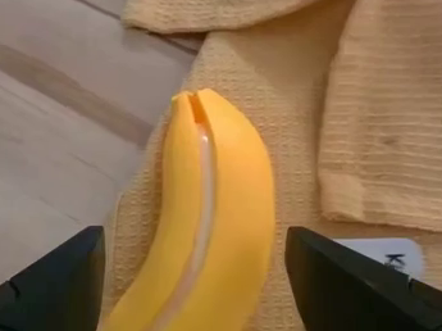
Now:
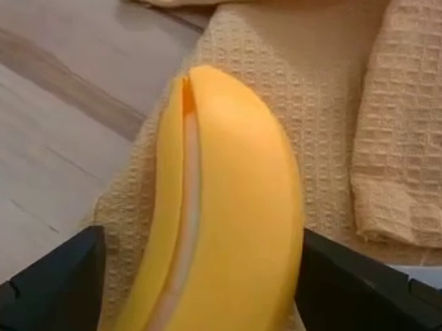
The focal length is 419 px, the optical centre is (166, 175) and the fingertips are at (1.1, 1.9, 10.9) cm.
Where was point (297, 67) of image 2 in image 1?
[273, 84]
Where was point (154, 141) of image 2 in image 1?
[161, 148]
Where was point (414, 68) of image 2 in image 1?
[363, 84]
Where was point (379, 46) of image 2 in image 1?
[336, 67]
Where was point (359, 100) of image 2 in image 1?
[322, 110]
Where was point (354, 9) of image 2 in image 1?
[314, 35]
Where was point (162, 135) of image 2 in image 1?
[169, 144]
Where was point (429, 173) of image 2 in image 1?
[376, 167]
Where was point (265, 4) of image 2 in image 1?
[245, 32]
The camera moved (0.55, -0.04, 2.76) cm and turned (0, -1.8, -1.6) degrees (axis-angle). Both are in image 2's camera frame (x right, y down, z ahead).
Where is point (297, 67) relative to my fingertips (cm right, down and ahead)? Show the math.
Same point in image 1: (273, 84)
Lens distortion: small
Corrected for the turn = (273, 84) rotated by (0, 1.8, 1.6) degrees = (290, 86)
Disparity in y = 86 - 67 = 19 px
Pixels from centre = 86 - 175 = -89 px
Depth = (focal length · move down - pixels from centre · move ahead) / disparity = (419 · (-0.04) - (-89) · 2.76) / 19 = (-16.76 - (-245.64)) / 19 = 228.88 / 19 = 12.0 cm
Right of the camera = (x - centre x) · depth / focal length = (297 - 166) · 12.0 / 419 = 3.8 cm
Down from the camera = (y - centre y) · depth / focal length = (67 - 175) · 12.0 / 419 = -3.1 cm
Offset = (right, down, depth) - fingertips = (3.8, -3.1, 12.0) - (1.1, 1.9, 10.9) = (2.7, -5.0, 1.1) cm
Is that point where the fingertips would close? no
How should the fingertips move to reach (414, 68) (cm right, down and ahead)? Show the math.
Same point in image 1: (363, 84)
Lens distortion: small
Corrected for the turn = (363, 84) rotated by (0, 1.8, 1.6) degrees = (382, 88)
Disparity in x = 382 - 414 = -32 px
Pixels from centre = 382 - 166 = 216 px
Depth = (focal length · move right - pixels from centre · move ahead) / disparity = (419 · 0.55 - 216 · 2.76) / (-32) = (230.45 - 596.16) / (-32) = -365.71 / (-32) = 11.4 cm
Right of the camera = (x - centre x) · depth / focal length = (414 - 166) · 11.4 / 419 = 6.7 cm
Down from the camera = (y - centre y) · depth / focal length = (68 - 175) · 11.4 / 419 = -2.9 cm
Offset = (right, down, depth) - fingertips = (6.7, -2.9, 11.4) - (1.1, 1.9, 10.9) = (5.6, -4.8, 0.5) cm
Is that point where the fingertips would close? no
